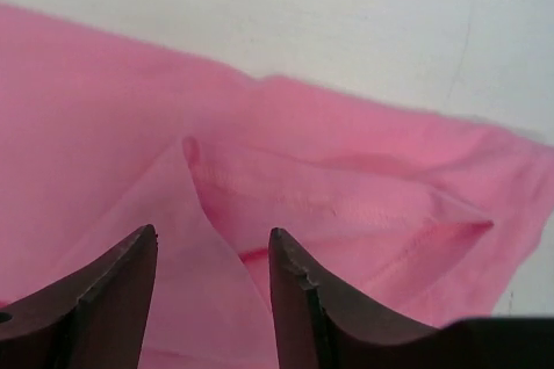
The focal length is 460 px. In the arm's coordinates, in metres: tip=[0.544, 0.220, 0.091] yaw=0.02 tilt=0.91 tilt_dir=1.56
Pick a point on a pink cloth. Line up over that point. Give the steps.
Pink cloth: pixel (24, 136)
Going straight down, the gripper lands at: (212, 228)
Gap right in the picture ≈ -0.085 m
Gap up in the picture ≈ 0.042 m
Picture right, in the arm's axes = (cos(yaw), sin(yaw)) = (cos(0.02), sin(0.02)) = (1.000, 0.020)
Picture up, in the arm's axes = (-sin(yaw), cos(yaw)) = (-0.020, 1.000)
Move = gap right × picture right + gap up × picture up = -0.085 × (1.000, 0.020) + 0.042 × (-0.020, 1.000) = (-0.086, 0.040) m
Goal = tip + move = (0.544, 0.220) + (-0.086, 0.040) = (0.458, 0.260) m
Distance to move = √((-0.086)² + 0.040²) = 0.095 m
Lined up before moving (within 0.02 m)? 0.095 ≥ 0.02, so no
